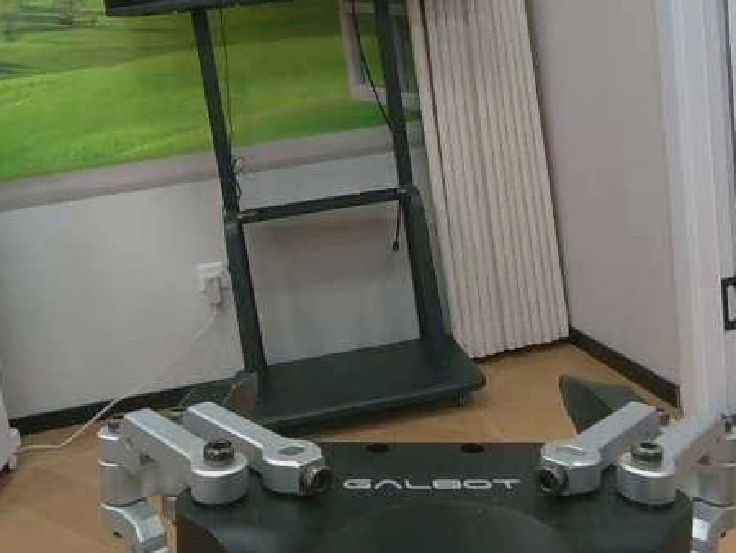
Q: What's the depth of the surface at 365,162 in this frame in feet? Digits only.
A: 6.6
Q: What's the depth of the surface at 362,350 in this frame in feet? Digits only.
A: 6.7
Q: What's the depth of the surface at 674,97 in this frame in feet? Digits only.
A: 4.4
